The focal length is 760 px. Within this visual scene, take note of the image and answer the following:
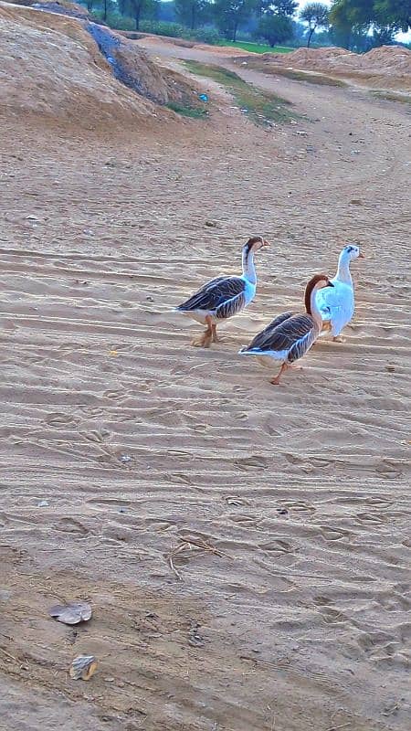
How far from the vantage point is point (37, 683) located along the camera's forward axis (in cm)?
338

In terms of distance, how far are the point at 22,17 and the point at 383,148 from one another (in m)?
10.7

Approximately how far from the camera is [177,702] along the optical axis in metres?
3.37

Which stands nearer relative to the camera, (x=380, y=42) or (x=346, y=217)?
(x=346, y=217)

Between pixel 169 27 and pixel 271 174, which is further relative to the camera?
pixel 169 27

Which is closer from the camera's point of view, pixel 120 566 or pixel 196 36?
pixel 120 566

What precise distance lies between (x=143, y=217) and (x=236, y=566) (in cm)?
785

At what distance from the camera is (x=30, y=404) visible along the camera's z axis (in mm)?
5699

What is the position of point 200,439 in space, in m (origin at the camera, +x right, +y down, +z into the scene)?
(-0.04, 0.53, 5.43)

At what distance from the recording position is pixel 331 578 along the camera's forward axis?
4.17 meters

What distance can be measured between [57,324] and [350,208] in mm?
7625

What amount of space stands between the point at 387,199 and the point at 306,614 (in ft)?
37.9

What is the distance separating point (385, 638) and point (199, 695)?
1.01m

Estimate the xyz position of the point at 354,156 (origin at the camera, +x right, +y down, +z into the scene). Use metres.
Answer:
(3.80, -5.31, 19.39)

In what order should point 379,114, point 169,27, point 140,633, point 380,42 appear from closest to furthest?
point 140,633 < point 379,114 < point 169,27 < point 380,42

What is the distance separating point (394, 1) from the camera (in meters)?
63.1

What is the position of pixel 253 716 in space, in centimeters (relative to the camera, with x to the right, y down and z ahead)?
(21, 154, 333)

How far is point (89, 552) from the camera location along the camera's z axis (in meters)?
4.21

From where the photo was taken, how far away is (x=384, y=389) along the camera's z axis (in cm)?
636

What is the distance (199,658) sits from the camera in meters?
3.59

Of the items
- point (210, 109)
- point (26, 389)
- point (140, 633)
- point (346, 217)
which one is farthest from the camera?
point (210, 109)

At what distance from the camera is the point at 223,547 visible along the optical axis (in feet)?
14.2

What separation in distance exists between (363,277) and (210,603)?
5.99 metres
